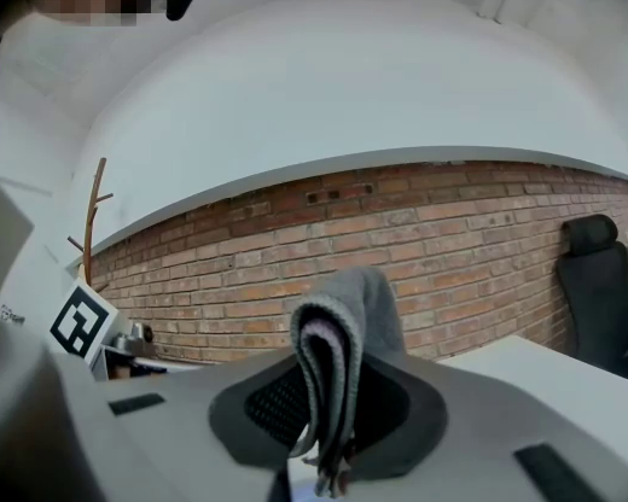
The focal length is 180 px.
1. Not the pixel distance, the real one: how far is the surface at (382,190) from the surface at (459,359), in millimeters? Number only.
648
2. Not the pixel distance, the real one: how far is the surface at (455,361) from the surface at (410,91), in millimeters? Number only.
935
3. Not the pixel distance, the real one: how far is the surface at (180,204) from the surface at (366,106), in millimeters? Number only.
726
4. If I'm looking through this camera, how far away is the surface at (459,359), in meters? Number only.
0.450
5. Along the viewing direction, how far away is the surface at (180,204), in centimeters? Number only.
60.0
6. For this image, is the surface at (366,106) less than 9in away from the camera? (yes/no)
No
